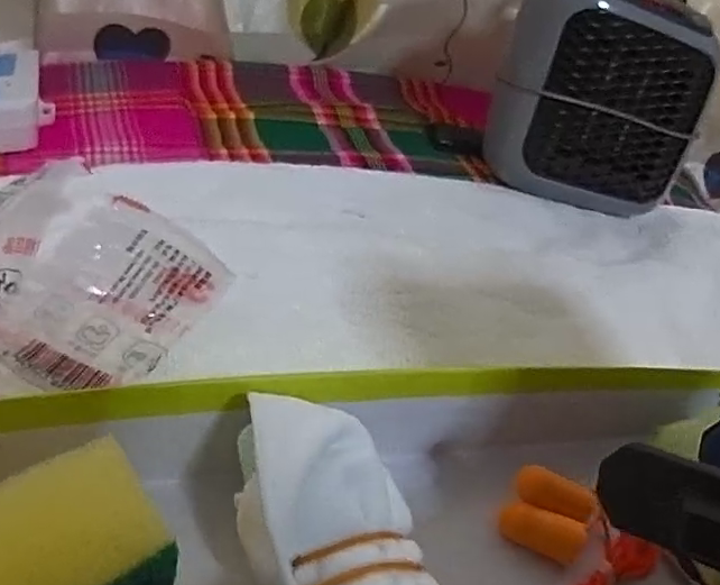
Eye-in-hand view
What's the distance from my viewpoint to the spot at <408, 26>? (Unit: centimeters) 44 centimeters.
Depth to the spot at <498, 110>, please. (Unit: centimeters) 36 centimeters.
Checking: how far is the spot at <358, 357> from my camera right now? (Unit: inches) 9 inches.
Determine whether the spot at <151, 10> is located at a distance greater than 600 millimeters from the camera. No.
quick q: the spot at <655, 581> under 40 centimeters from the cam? Yes.
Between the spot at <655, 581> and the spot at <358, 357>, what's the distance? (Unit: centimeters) 12 centimeters.
